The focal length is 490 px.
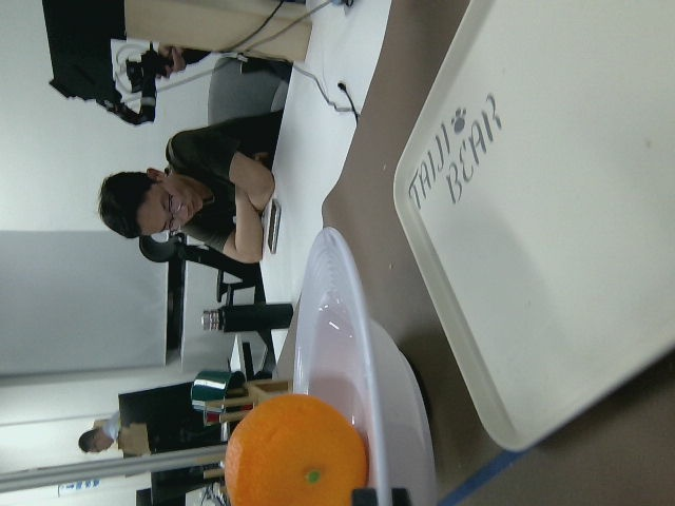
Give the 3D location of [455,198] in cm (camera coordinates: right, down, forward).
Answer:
(9.7, -4.4, 40.3)

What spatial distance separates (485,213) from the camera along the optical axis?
1.201 feet

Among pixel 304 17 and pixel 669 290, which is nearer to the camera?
pixel 669 290

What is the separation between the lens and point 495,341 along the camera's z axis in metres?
0.352

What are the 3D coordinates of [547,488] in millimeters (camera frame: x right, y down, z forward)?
(133, 151, 307)

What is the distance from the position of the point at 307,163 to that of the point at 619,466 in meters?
0.898

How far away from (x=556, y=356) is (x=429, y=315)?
15.1 centimetres

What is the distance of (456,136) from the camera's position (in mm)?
403

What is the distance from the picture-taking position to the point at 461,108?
0.395 metres

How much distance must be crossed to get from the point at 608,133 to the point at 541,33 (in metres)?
0.090

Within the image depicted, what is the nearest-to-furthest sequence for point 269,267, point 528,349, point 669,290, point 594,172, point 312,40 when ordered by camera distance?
point 669,290 < point 594,172 < point 528,349 < point 312,40 < point 269,267

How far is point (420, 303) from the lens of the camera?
1.501 feet

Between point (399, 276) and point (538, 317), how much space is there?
7.78 inches

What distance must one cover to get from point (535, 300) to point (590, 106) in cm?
12.2

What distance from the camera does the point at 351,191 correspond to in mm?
621

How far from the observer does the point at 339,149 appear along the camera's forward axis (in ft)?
2.856

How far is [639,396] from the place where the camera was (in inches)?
9.82

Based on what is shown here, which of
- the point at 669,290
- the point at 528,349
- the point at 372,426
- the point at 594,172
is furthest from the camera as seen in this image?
the point at 528,349

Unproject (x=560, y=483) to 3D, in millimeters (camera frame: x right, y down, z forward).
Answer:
(137, 143, 298)

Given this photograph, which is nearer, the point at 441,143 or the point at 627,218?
the point at 627,218

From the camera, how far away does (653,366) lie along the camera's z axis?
242 mm

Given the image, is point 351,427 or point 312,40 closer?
point 351,427

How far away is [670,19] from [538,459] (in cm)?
26.2
